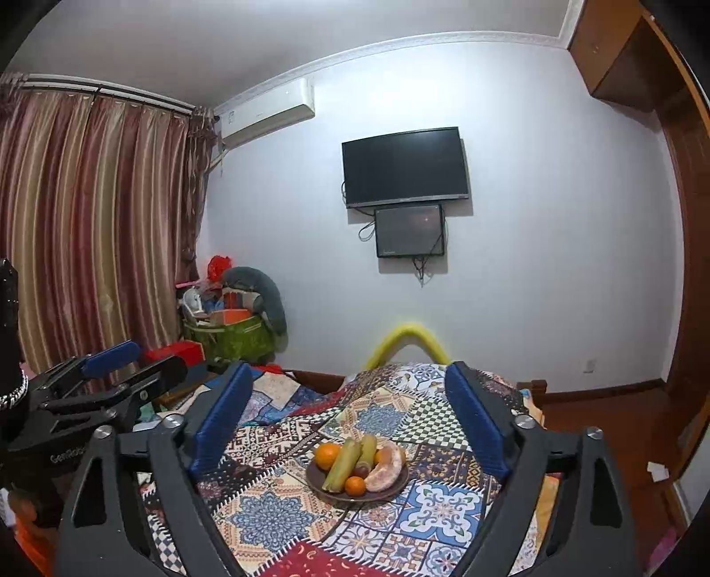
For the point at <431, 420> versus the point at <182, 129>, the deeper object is the point at <182, 129>.
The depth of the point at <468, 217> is 1.4 m.
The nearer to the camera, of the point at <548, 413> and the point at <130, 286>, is the point at <548, 413>.
